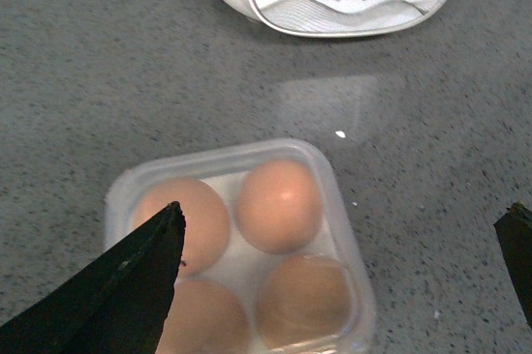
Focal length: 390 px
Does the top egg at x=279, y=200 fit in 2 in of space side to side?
yes
